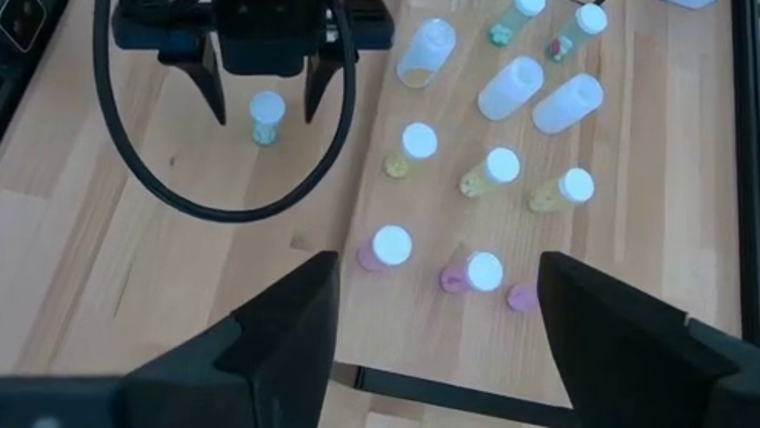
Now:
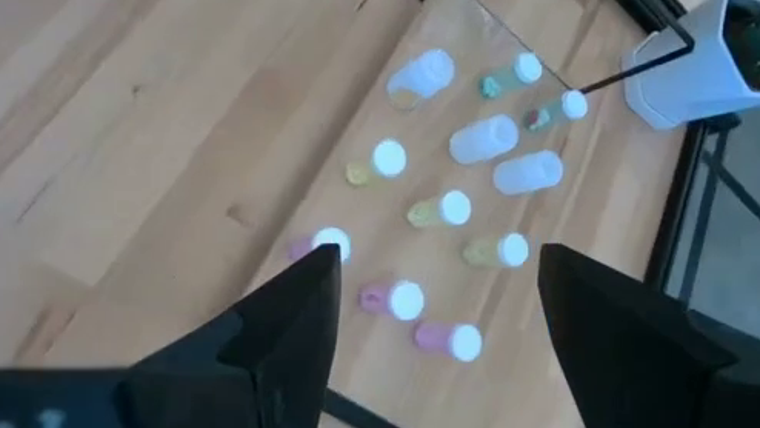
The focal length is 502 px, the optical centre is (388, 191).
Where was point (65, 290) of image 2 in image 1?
hidden
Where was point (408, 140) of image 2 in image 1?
[433, 117]
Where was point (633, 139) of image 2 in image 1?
[672, 29]
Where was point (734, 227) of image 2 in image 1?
out of view
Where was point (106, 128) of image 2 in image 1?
[160, 207]
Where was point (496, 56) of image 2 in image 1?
[495, 1]
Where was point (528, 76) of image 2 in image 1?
[531, 8]
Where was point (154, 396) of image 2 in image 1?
on the gripper
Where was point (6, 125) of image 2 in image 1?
[77, 234]
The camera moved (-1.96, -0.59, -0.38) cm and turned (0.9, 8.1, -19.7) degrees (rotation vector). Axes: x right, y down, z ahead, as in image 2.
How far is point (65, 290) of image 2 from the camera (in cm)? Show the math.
In image 1: hidden, so can't triangulate
Depth ≈ 35.0 cm
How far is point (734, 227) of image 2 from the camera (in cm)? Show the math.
In image 1: out of view, so can't triangulate
Depth ≈ 231.9 cm
